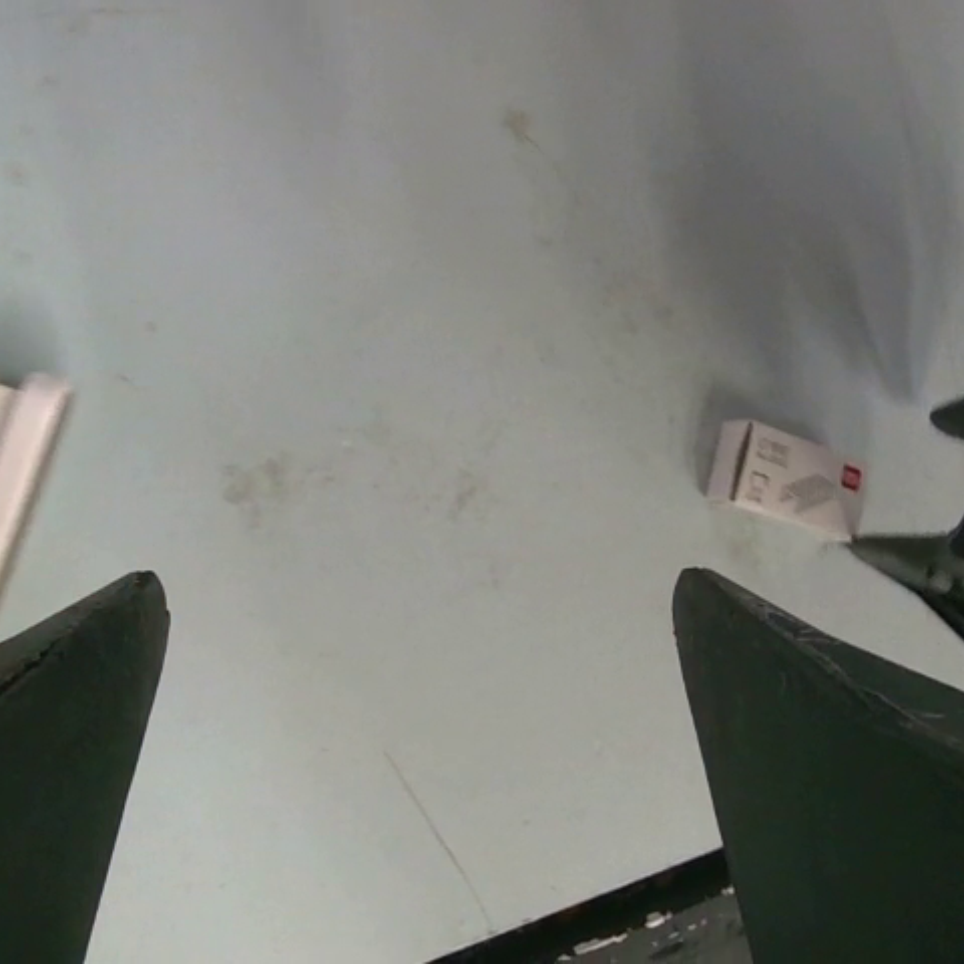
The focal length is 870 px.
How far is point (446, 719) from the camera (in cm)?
28.4
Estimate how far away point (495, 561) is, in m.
0.288
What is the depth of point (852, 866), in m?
0.087
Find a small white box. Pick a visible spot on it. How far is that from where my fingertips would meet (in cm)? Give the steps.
Where the fingertips would meet: pixel (417, 587), depth ≈ 14.9 cm
Small white box: pixel (778, 476), depth ≈ 30.4 cm
Ahead = object depth − fingertip depth = 30.4 − 14.9 = 15.5 cm
Right of the fingertips ≈ 12.5 cm
Down from the fingertips ≈ -2.0 cm
Total distance = √(ahead² + right² + down²) = √(15.5² + 12.5² + (-2.0)²) = 20.0 cm
